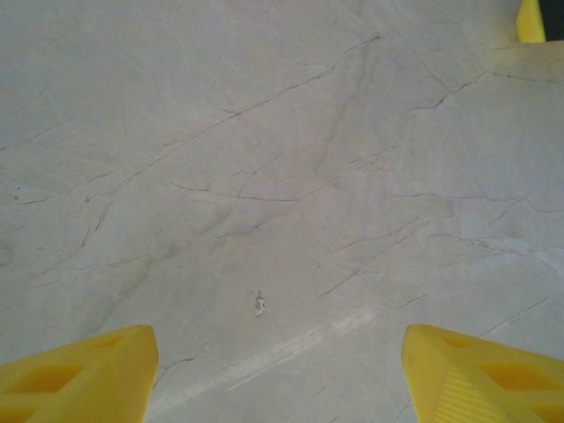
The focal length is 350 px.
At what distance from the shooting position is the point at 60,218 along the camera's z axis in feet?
0.457

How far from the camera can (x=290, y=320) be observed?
169 millimetres

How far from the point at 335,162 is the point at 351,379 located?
11.3 centimetres

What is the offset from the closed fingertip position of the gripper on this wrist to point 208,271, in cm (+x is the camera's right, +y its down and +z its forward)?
(-3.2, -0.8, 6.5)

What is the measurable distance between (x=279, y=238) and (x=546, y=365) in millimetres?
116

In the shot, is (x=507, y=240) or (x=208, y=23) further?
(x=507, y=240)

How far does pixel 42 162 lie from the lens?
0.138 m

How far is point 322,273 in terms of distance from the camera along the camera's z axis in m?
0.176

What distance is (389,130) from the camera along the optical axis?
7.62 inches

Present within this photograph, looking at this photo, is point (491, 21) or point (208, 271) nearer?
point (208, 271)

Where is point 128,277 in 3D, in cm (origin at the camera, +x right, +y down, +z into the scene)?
(-6.3, 2.7, 14.7)

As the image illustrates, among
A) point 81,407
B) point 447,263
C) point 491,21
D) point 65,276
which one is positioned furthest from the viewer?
point 491,21

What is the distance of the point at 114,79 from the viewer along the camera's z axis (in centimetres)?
14.8

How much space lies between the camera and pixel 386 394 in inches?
7.29

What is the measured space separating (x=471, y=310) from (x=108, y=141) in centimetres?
21.8

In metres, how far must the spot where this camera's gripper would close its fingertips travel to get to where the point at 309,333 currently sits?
0.085

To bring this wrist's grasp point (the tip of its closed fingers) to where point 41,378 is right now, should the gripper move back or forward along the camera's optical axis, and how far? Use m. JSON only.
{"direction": "back", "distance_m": 0.023}

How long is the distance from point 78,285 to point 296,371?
0.107m

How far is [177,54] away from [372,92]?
0.104 m

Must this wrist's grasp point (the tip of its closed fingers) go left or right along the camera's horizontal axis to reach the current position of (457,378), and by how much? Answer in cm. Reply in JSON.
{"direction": "right", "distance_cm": 3.4}

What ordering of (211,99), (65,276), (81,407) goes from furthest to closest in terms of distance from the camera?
1. (211,99)
2. (65,276)
3. (81,407)

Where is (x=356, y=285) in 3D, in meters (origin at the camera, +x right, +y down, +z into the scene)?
(0.042, 0.038, 0.182)

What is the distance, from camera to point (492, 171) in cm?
21.8

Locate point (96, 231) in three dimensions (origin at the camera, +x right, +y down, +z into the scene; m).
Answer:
(-0.075, 0.008, 0.143)

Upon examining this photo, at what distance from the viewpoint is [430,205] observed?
0.201m

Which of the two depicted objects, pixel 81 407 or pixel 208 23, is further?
pixel 208 23

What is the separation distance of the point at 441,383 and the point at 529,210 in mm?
207
